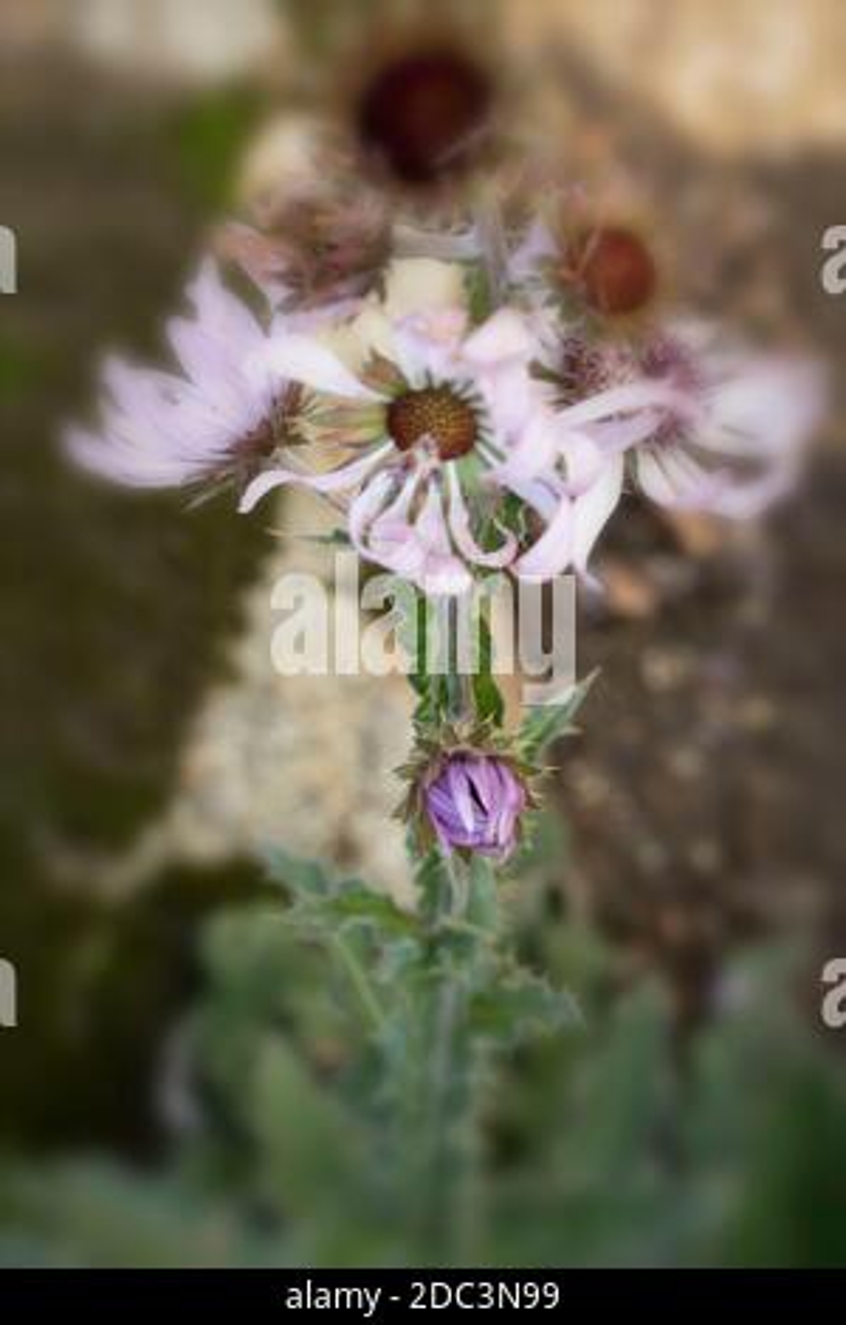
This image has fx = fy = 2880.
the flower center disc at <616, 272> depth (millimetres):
671
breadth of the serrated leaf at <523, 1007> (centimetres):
2
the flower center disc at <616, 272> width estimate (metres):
0.02
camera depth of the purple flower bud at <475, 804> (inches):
24
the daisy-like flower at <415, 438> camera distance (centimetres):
60
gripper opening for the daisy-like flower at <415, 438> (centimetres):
6
